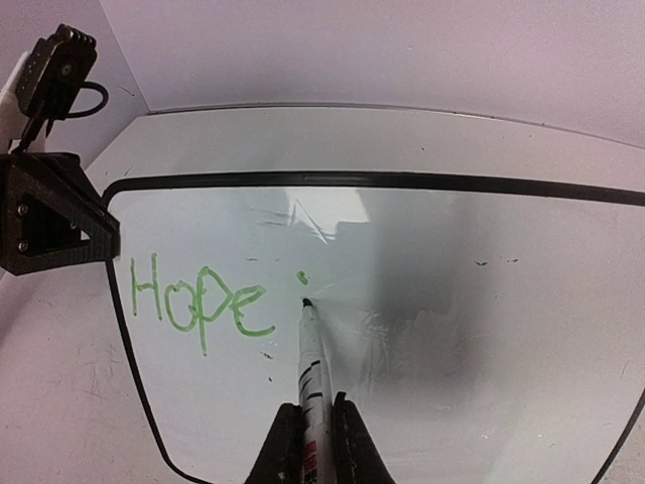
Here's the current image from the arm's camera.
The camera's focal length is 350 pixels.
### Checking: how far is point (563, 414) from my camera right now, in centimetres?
13.8 cm

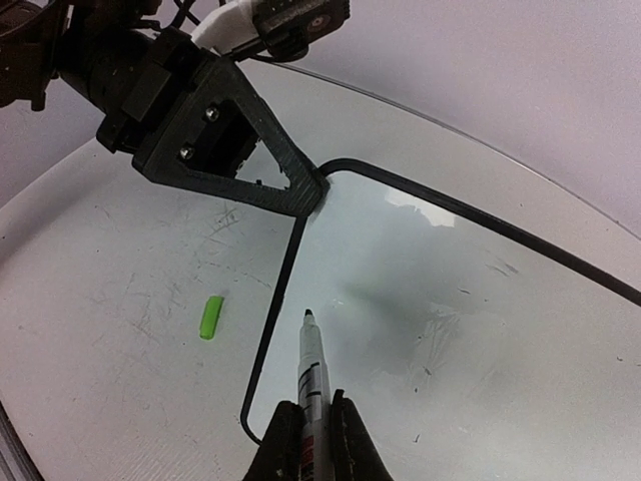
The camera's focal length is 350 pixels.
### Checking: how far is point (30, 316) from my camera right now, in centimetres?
30.2 cm

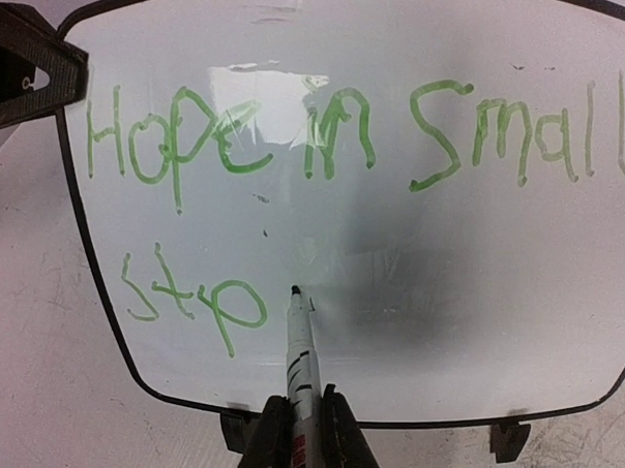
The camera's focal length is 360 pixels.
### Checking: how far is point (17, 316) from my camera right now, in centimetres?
26.5 cm

